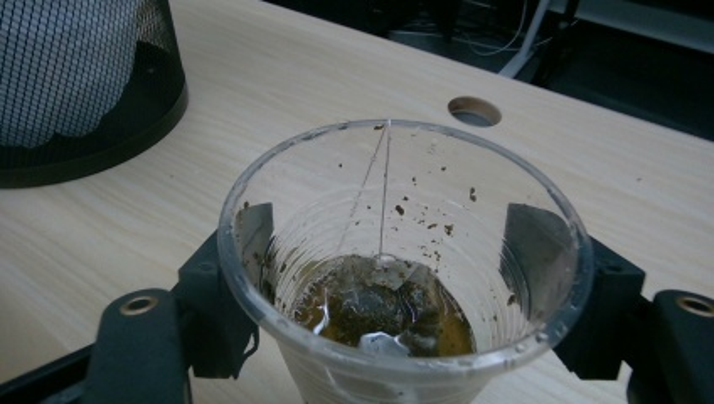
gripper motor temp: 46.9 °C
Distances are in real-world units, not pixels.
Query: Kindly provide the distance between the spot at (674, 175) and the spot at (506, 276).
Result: 29cm or so.
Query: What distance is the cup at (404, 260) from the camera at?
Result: Looks like 15cm.
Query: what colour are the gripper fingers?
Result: black
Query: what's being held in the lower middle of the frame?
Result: It's a clear plastic cup with some murky brown liquid in it.
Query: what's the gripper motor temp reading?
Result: 46.9 °C
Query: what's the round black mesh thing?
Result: a wire mesh trash bin
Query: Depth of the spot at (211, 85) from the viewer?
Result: It's roughly 34cm from the lens.
